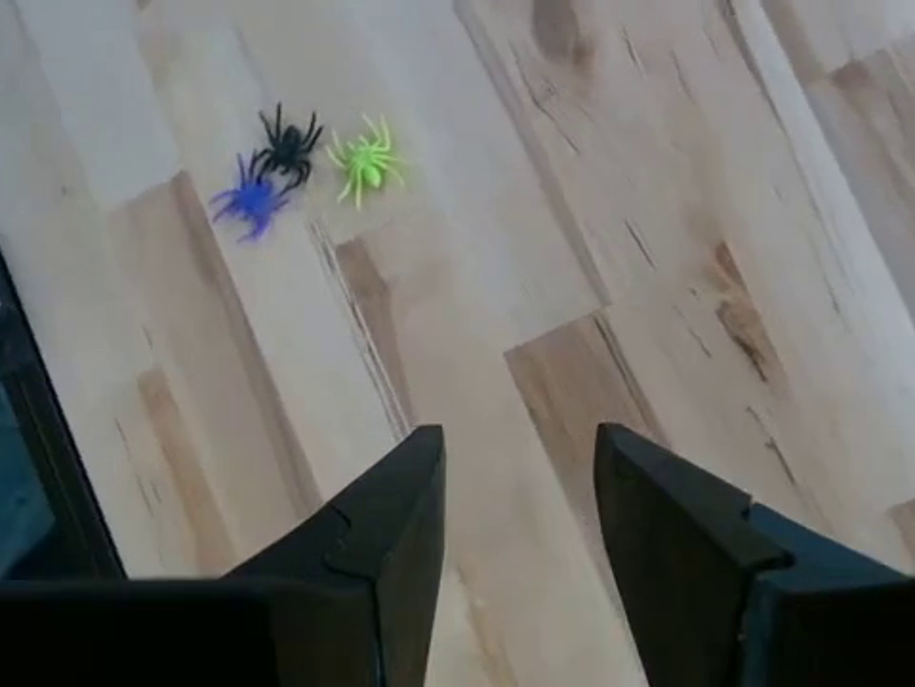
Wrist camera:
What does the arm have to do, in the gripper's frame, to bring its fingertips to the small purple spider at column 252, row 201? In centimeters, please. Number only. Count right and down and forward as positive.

[-10, -2, +16]

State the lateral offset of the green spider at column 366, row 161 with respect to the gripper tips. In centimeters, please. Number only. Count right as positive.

-5

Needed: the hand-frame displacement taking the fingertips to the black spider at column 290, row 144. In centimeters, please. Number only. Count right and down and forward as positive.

[-8, -4, +16]

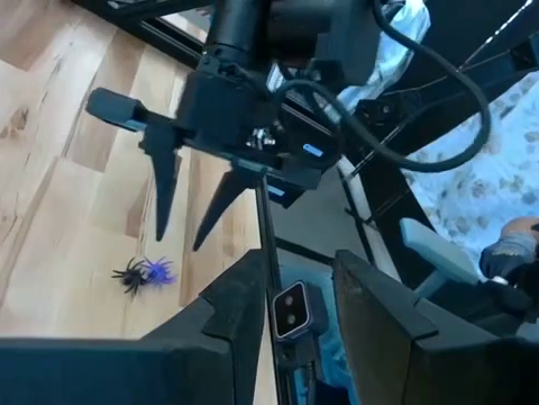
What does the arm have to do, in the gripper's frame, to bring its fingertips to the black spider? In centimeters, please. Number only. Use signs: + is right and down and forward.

[-12, +10, +17]

